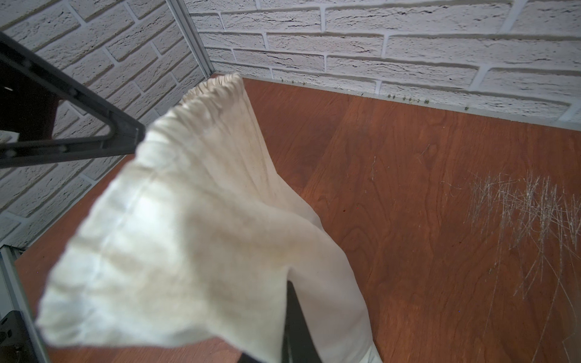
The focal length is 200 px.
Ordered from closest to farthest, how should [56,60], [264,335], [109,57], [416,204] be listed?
[264,335] < [416,204] < [56,60] < [109,57]

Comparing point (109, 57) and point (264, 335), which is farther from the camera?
point (109, 57)

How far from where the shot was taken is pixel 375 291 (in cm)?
27.4

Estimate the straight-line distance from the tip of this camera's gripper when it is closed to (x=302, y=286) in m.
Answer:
0.011

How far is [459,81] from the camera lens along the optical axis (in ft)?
1.312

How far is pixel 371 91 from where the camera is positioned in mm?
510

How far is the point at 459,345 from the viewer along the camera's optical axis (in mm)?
230

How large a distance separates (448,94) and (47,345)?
853mm

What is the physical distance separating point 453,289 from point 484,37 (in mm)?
380

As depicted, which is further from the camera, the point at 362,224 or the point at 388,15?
the point at 388,15

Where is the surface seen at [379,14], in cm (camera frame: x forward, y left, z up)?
(39.1, -19.1, 29.4)

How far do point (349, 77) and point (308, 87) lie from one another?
114mm

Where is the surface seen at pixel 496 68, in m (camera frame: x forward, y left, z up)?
(0.358, -0.382, 0.179)

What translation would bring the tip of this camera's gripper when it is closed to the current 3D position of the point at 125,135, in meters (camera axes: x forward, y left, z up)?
(0.005, 0.076, 0.070)

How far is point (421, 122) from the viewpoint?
410 mm

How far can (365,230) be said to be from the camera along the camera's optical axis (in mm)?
320

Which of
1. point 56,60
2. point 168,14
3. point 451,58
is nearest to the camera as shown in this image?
point 451,58

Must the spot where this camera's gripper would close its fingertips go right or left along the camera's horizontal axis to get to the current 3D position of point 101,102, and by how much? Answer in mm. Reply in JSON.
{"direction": "left", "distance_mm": 81}

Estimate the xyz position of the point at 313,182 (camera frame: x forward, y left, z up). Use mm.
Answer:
(391, -63, -7)

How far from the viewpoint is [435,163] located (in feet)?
1.170

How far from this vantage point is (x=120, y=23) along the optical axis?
1.766 ft

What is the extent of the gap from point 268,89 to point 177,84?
0.345 meters

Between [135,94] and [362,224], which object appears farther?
[135,94]

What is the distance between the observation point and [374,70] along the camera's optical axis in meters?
0.470

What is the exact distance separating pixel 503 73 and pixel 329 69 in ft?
1.075

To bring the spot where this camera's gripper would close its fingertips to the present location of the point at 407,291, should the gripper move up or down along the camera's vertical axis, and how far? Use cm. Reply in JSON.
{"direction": "down", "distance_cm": 8.8}

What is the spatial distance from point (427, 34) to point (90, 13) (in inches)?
29.34
